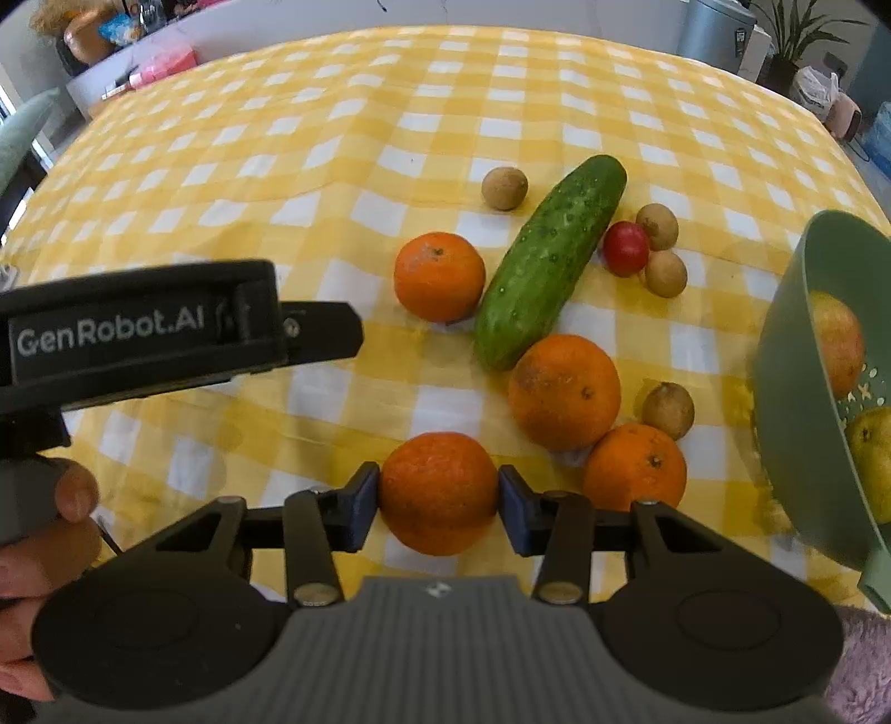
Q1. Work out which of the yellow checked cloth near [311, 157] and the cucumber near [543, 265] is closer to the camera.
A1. The cucumber

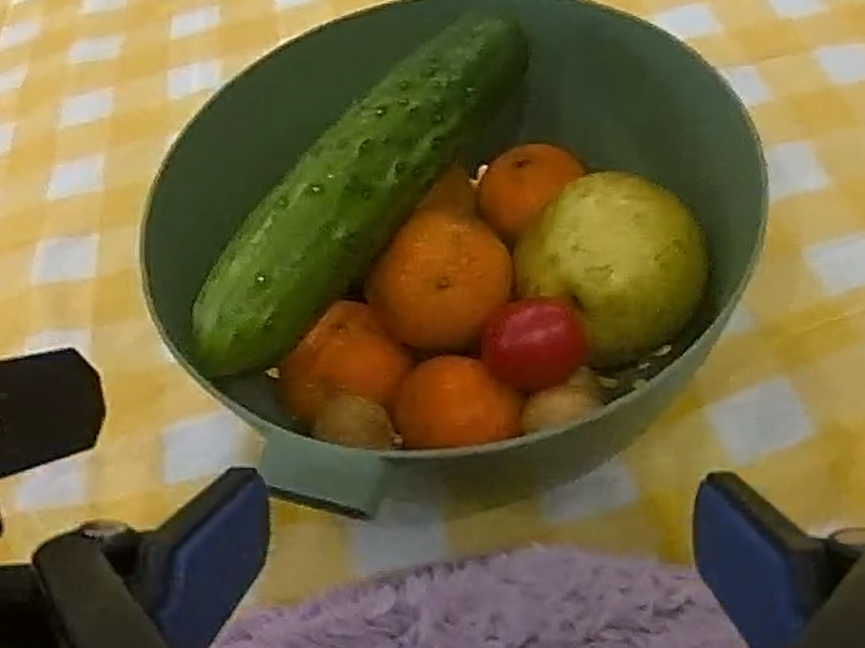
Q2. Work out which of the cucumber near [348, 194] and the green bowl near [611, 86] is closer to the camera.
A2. The cucumber

